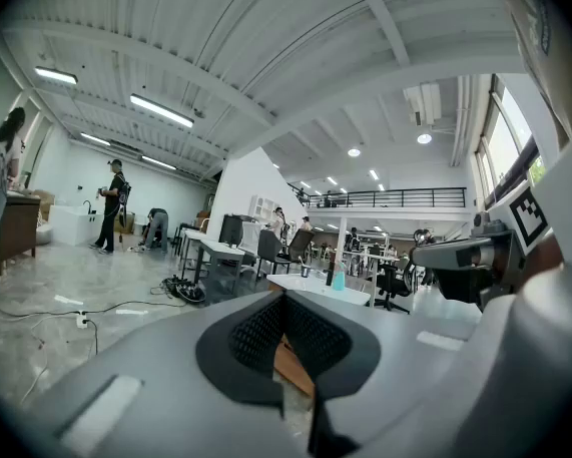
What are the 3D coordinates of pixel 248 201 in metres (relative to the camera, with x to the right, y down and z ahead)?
(-1.068, -0.778, 4.259)

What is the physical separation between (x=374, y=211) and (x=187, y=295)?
649.4 centimetres

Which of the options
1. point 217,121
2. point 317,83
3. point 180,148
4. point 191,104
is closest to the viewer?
point 317,83

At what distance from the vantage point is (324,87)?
4.360ft

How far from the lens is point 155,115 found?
6.436 ft

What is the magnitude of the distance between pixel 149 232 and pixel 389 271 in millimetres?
4725

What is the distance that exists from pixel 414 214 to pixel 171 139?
7.983 m

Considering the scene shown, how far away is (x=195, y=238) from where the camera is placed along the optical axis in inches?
83.52

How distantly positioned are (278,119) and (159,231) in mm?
3755

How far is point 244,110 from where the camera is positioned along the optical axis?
66.02 inches

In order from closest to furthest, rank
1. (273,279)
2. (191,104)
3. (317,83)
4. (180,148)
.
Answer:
1. (273,279)
2. (317,83)
3. (191,104)
4. (180,148)

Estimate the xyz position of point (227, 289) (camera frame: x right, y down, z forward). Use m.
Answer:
(-0.792, 0.835, 1.950)

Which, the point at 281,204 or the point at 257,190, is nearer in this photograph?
the point at 257,190

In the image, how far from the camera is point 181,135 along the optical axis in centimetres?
254.2

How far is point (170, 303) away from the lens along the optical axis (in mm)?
1403

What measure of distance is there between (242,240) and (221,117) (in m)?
2.148

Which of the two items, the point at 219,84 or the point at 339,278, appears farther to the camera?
the point at 219,84

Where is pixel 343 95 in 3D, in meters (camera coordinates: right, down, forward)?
(0.599, -1.362, 1.194)

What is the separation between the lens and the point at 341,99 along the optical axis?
1.253 m

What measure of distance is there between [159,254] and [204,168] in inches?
113.02

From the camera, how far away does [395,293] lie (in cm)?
158.4

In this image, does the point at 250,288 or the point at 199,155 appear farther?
the point at 199,155

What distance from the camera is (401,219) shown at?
16.841ft
